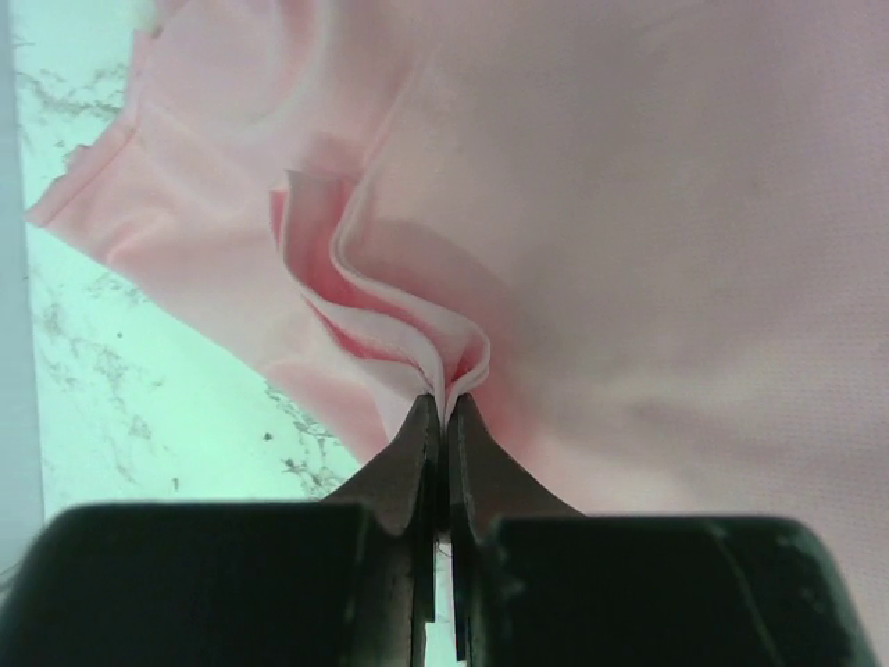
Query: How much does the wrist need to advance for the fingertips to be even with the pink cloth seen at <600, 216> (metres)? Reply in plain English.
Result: Projected onto the approach axis, the distance from the fingertips to the pink cloth seen at <600, 216> comes to 0.03 metres.
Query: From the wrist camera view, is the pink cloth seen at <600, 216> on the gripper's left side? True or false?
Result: False
